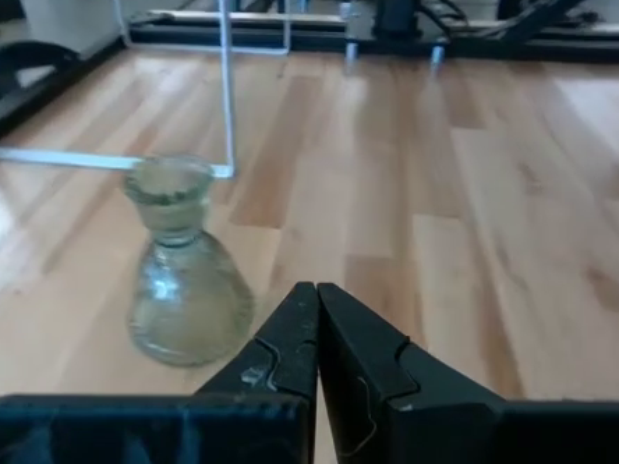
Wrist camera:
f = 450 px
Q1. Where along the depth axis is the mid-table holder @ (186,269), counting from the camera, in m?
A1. 0.213 m.

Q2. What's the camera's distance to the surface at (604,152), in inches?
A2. 16.3 in.

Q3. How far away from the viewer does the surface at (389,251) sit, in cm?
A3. 29.9 cm.

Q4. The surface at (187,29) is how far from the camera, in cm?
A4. 61.9 cm.

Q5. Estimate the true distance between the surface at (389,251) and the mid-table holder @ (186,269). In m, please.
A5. 0.141 m.

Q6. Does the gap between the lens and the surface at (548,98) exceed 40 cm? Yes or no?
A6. Yes.

